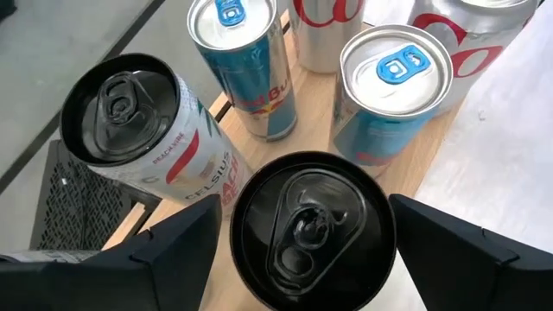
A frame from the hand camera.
What's nearer the fingertips, the blue Red Bull can @ (235, 28) or the blue-and-silver can @ (394, 77)?
Answer: The blue-and-silver can
Tell me how far into the scene the black-topped aluminium can @ (139, 128) sits, measured from the camera.
Answer: 115 mm
sideways move needed to align with the black-topped aluminium can @ (139, 128)?
Answer: Left: 68 mm
Using the camera on the wrist, should the hand be nudged up or down to point right at the black-topped aluminium can @ (139, 128)?
Answer: Up
